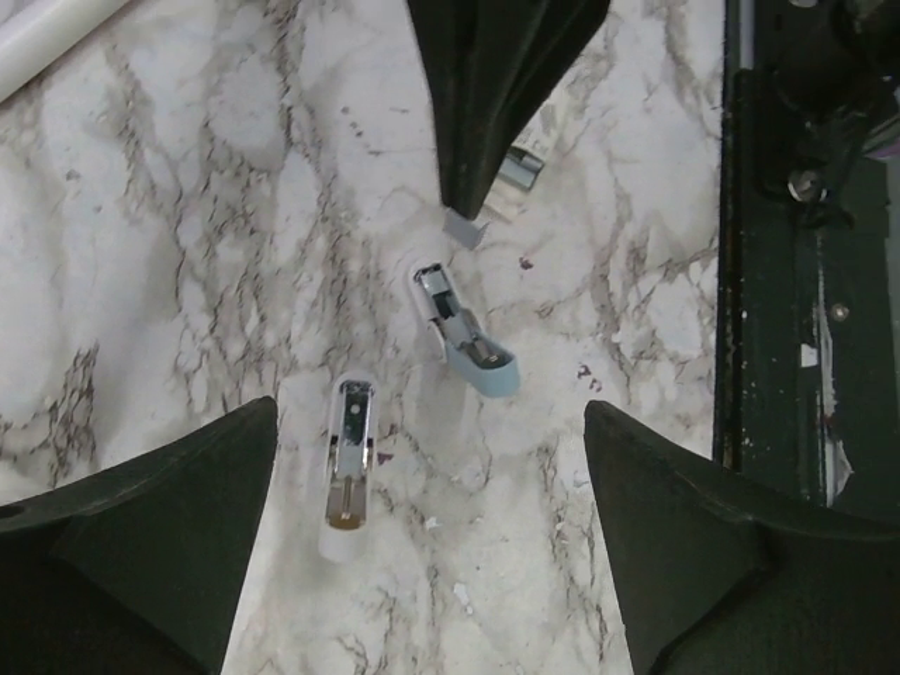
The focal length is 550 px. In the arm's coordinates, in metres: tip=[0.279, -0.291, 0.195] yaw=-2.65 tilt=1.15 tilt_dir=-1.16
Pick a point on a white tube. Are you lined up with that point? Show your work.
White tube: at (48, 27)
Going straight down, the gripper lands at: (393, 459)
Gap right in the image ≈ -0.210 m
Gap up in the image ≈ 0.245 m
Image right, in the arm's axes = (cos(yaw), sin(yaw)) = (cos(-2.65), sin(-2.65)) = (-0.882, -0.472)
Image up, in the arm's axes = (-sin(yaw), cos(yaw)) = (0.472, -0.882)
Move = gap right × image right + gap up × image up = -0.210 × (-0.882, -0.472) + 0.245 × (0.472, -0.882) = (0.301, -0.117) m
New position = tip + move = (0.279, -0.291) + (0.301, -0.117) = (0.580, -0.408) m
Distance to move = √(0.301² + (-0.117)²) = 0.323 m
Lined up (within 0.02 m)? 0.323 ≥ 0.02, so no
